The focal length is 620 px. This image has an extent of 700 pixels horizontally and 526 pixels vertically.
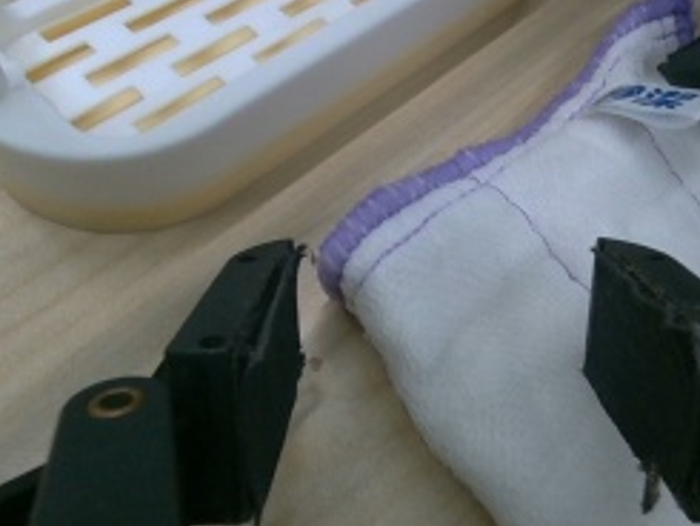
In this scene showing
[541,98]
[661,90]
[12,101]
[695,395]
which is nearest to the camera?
[695,395]

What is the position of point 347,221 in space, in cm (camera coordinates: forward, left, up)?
(12.4, 0.0, 0.8)

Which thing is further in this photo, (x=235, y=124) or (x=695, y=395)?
(x=235, y=124)

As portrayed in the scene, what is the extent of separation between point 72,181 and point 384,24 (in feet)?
0.238

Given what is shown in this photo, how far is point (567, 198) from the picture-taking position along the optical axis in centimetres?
11.5

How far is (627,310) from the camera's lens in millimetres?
79

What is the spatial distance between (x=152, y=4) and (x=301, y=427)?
10.6 cm

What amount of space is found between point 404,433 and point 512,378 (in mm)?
28

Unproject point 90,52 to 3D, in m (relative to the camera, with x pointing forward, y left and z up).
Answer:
(0.141, 0.058, 0.047)

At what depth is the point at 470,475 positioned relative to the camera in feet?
0.353

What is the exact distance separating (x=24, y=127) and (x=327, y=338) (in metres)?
0.067

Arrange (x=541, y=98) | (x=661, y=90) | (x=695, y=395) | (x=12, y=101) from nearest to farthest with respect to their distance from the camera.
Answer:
(x=695, y=395)
(x=12, y=101)
(x=661, y=90)
(x=541, y=98)

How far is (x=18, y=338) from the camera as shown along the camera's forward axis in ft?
0.396

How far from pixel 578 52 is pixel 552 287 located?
3.90 inches

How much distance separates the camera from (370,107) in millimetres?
153

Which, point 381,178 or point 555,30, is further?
point 555,30

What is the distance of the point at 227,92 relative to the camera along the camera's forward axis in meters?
0.122

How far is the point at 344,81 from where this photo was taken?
0.139 metres

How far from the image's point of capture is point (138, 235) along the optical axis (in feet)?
0.436

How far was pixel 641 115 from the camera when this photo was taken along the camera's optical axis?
12.7 centimetres

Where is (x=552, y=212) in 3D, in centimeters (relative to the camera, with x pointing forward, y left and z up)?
(11.1, -3.7, 0.9)

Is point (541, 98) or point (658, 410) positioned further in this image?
point (541, 98)

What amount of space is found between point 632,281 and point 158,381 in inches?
2.34
